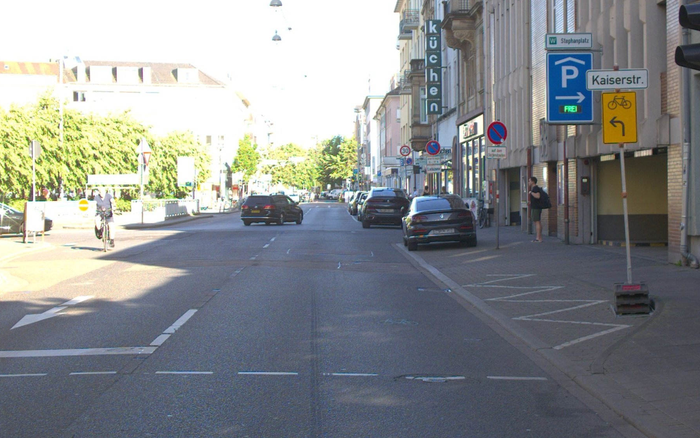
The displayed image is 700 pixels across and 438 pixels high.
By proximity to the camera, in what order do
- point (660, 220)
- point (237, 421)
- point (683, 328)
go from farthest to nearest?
point (660, 220) → point (683, 328) → point (237, 421)

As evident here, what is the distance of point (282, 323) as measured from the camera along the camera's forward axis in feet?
51.0

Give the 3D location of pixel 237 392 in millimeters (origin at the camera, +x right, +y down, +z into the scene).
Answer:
(-864, 1322, 10293)

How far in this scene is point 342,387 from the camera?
1063cm

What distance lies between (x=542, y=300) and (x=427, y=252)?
14.7m

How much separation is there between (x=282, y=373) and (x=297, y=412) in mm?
1999

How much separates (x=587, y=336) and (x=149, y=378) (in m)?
5.37

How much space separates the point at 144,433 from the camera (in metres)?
8.53

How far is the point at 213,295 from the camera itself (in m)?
19.3

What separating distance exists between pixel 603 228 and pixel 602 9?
19.0ft

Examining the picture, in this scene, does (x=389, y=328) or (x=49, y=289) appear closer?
(x=389, y=328)

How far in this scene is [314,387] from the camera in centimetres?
1069

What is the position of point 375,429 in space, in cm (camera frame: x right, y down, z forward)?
(17, 137, 881)

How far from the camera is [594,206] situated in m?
33.4

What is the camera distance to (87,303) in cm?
1904

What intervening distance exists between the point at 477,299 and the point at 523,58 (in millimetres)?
24976

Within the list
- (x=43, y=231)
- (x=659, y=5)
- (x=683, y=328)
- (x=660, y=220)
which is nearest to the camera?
(x=683, y=328)

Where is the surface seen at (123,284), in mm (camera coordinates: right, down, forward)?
(-3828, 1104, 22596)

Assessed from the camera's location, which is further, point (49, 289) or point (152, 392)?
point (49, 289)

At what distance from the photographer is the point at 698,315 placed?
14.8 meters

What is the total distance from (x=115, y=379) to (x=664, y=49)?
56.3ft

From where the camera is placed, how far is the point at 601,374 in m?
11.6
